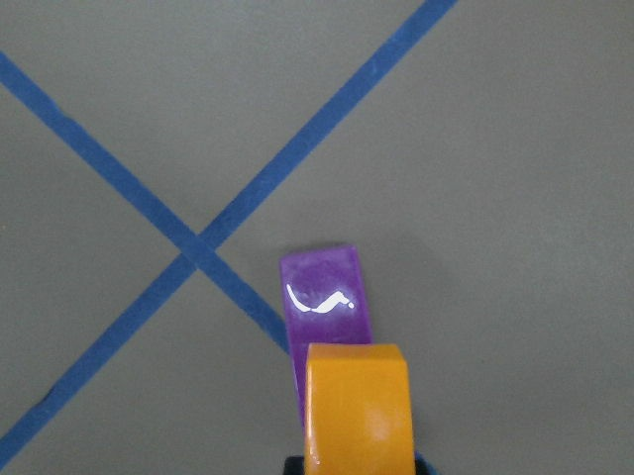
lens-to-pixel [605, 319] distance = 19.8 centimetres
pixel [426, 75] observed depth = 19.5 centimetres
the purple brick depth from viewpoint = 17.3 centimetres
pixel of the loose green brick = not visible
